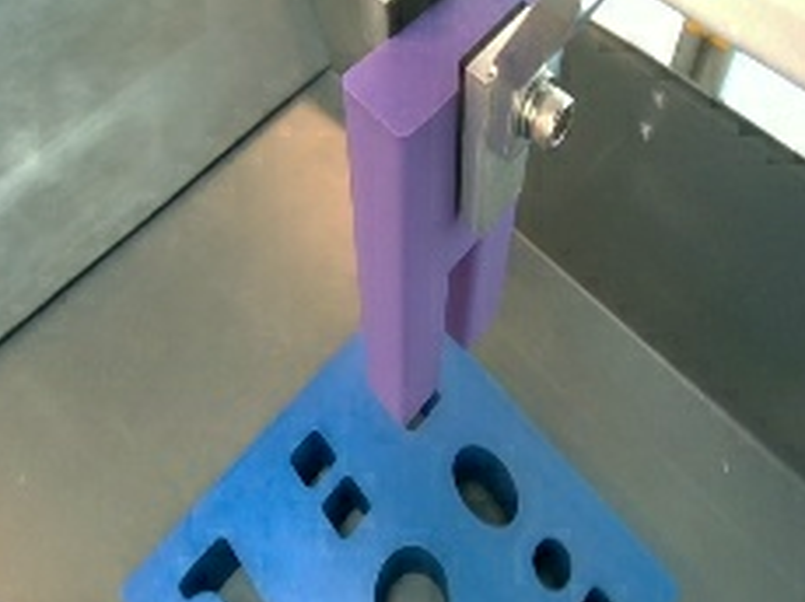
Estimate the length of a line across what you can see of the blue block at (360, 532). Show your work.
Real span ≈ 27.0 cm
Endpoints: (176, 532), (624, 532)
Span in the image = 624 - 176 = 448 px
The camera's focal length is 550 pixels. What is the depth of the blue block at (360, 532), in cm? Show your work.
Depth = focal length * real span / span in the image = 550 * 27.0 / 448 = 33.1 cm
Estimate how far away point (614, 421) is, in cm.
41.0
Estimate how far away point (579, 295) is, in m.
0.461
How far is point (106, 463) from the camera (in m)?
0.400
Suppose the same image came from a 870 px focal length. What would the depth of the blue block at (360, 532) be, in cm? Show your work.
Depth = focal length * real span / span in the image = 870 * 27.0 / 448 = 52.4 cm
